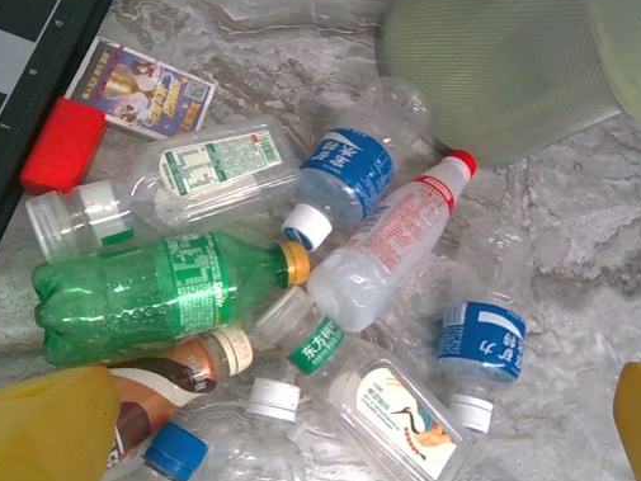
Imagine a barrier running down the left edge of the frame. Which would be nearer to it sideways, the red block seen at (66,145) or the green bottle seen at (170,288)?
the red block
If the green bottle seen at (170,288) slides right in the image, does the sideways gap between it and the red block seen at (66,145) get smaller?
no
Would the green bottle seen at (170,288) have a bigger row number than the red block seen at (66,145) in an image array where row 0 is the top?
yes
